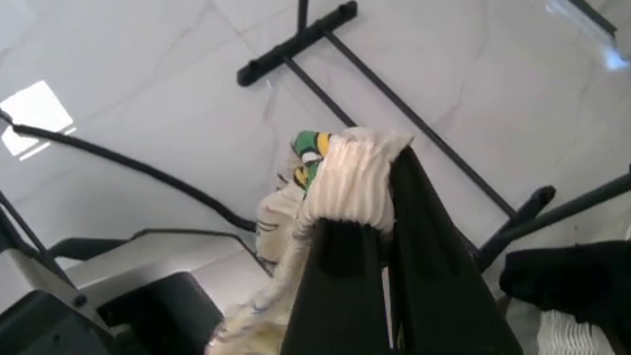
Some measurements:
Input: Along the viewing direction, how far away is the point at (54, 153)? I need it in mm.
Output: Approximately 974mm.
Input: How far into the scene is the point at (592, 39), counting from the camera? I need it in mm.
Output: I'd say 1219mm.
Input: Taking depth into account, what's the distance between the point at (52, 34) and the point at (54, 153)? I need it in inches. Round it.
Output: Approximately 13in.
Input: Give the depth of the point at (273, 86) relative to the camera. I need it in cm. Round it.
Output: Somewhere near 108cm.
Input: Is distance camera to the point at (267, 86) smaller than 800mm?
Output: nope
